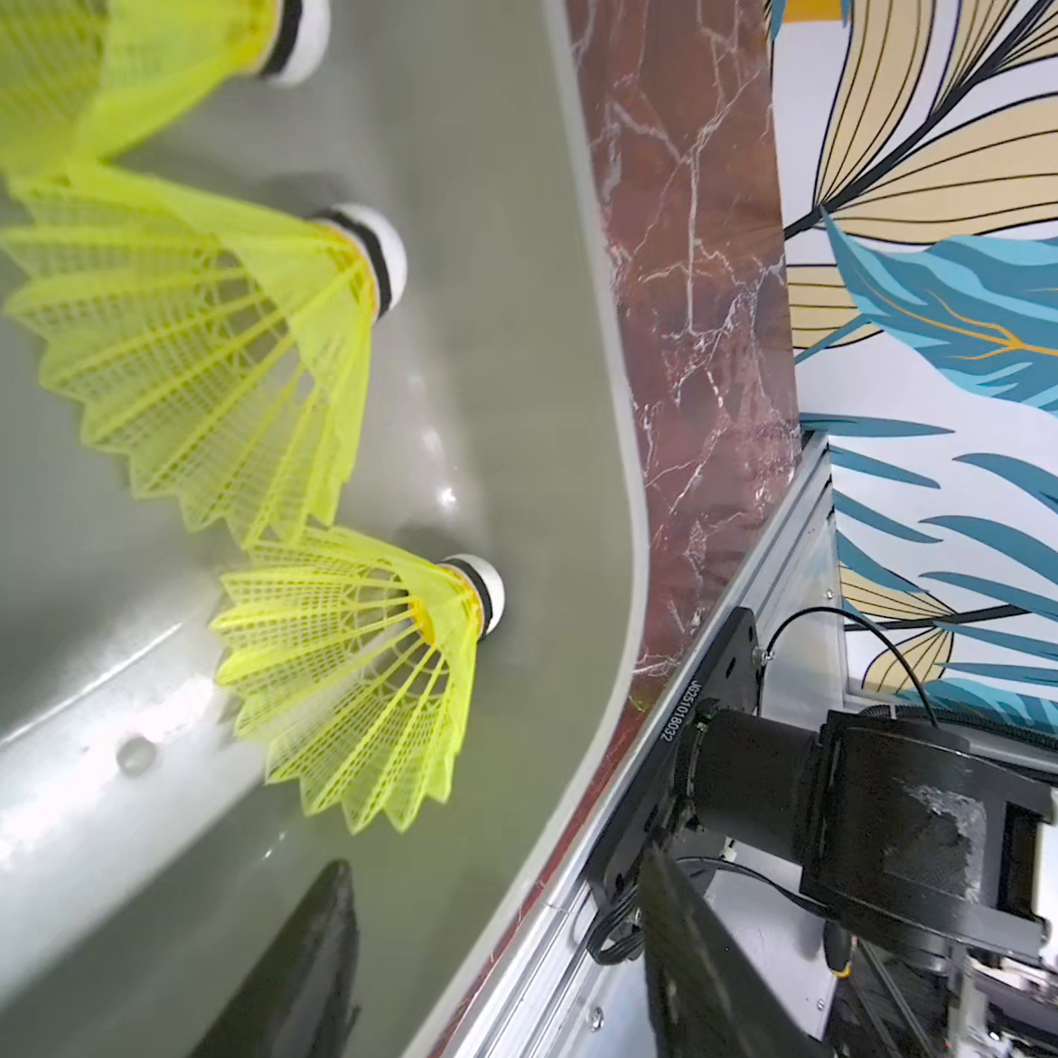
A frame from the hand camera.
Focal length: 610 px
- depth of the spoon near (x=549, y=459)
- spoon not visible
- Locate a shuttlecock with one point.
- (x=366, y=674)
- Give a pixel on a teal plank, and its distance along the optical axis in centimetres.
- no teal plank in view
